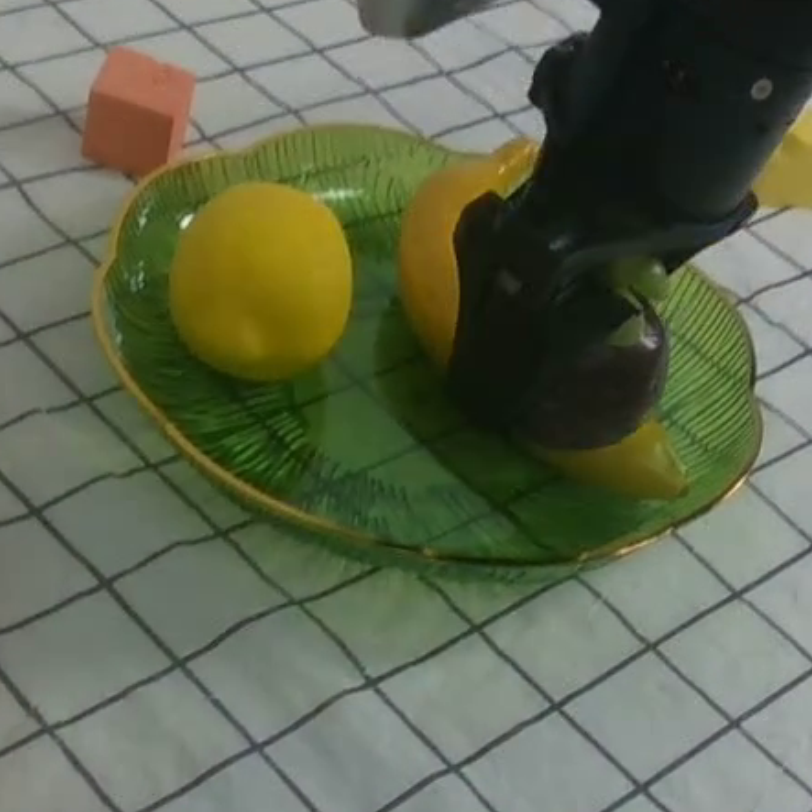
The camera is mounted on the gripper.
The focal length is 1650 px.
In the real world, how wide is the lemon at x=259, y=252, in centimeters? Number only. 6.5
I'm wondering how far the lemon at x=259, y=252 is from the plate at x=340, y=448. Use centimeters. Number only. 7.6
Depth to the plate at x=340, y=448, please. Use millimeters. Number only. 606
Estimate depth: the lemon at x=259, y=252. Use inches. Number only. 23.2
